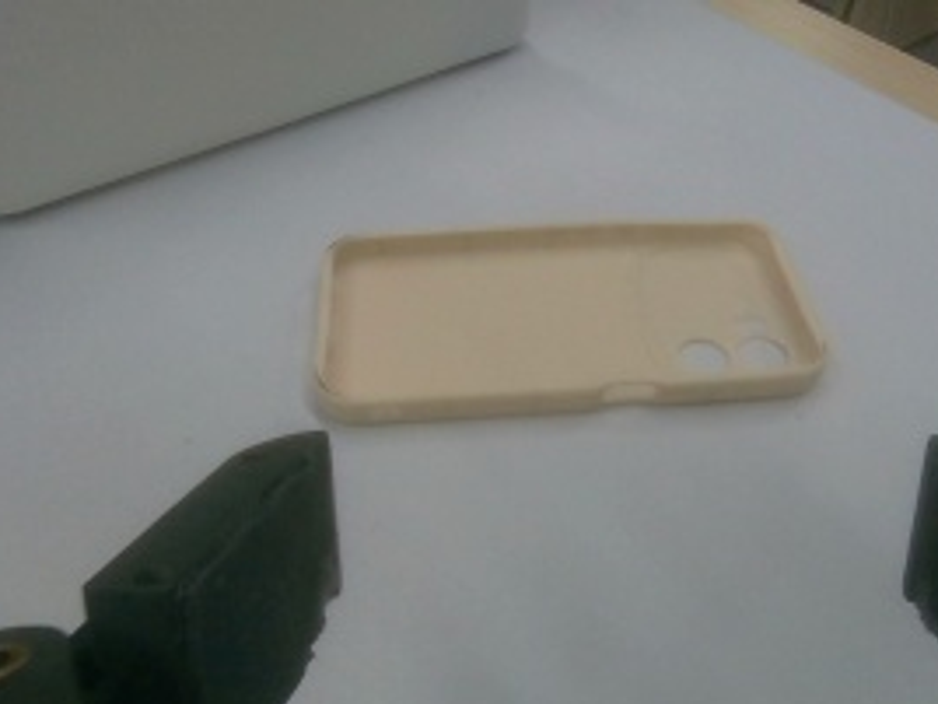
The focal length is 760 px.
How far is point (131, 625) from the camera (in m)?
0.063
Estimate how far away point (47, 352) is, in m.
0.247
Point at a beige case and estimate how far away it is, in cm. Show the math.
Location: (533, 320)
Edge pixels: (320, 333), (806, 303)
Apparent size = √((806 - 320)² + (333 - 303)²) = 487 px
Real size ≈ 17.0 cm
Depth = focal length · real size / apparent size = 760 · 17.0 / 487 = 26.5 cm
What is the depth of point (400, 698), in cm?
18.6
